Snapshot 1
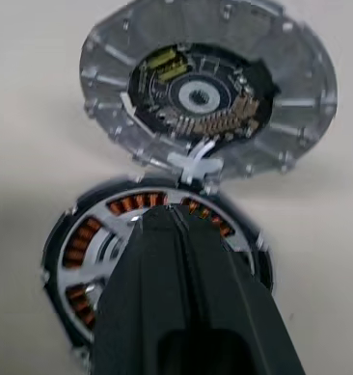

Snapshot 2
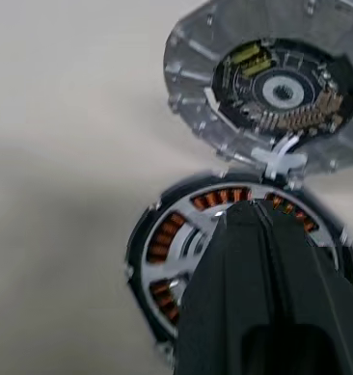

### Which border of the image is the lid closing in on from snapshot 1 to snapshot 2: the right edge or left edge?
Right edge.

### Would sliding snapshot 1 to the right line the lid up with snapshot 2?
Yes.

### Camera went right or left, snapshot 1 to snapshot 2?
Left.

